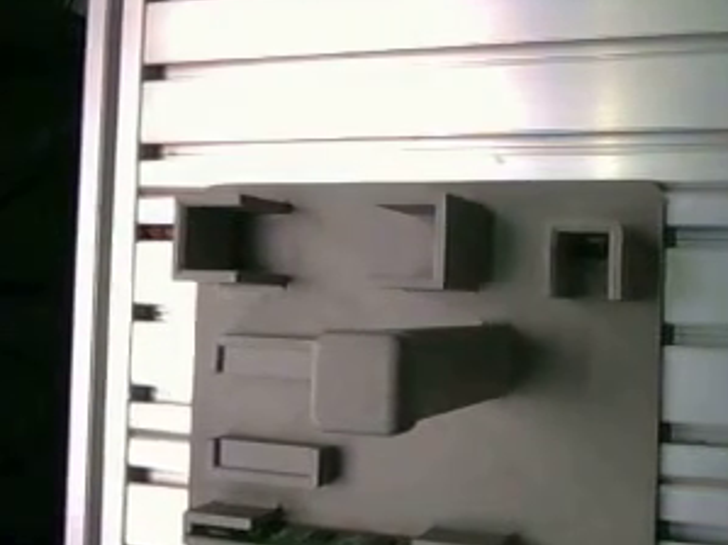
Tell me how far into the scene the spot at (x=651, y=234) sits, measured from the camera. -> Roughly 34.4 centimetres.
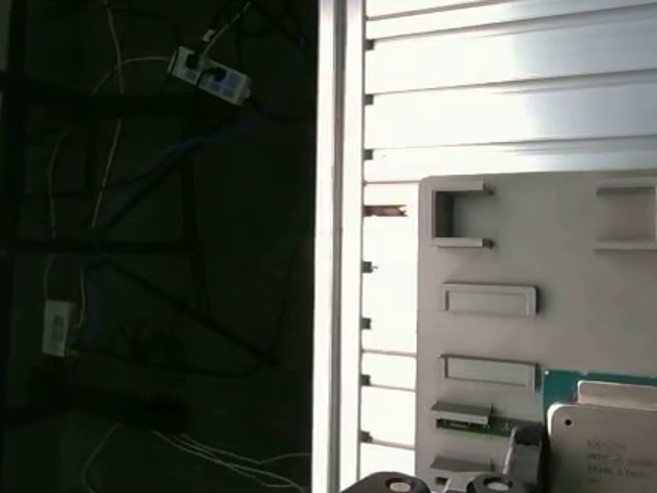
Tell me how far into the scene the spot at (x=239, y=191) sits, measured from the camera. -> Roughly 124.8 centimetres.
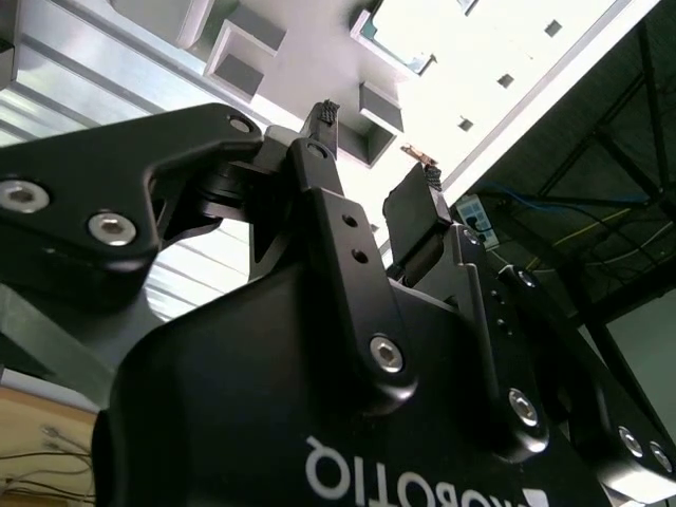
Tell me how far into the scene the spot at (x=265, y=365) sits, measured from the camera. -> Roughly 6.7 centimetres.
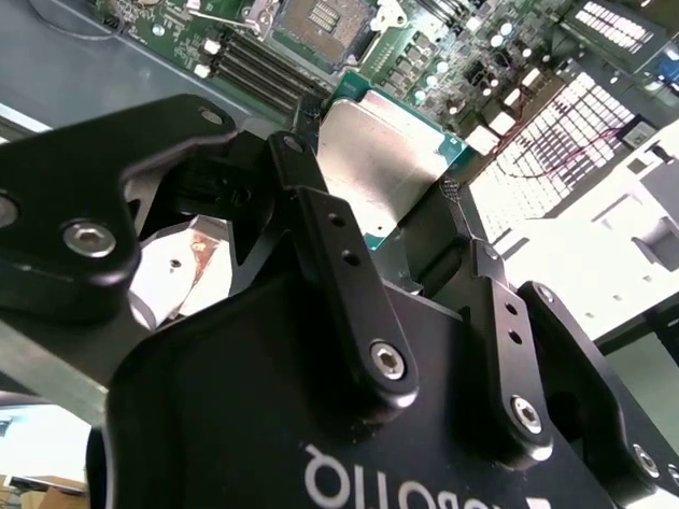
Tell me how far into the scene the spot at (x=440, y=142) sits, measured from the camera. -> Roughly 15.5 centimetres.
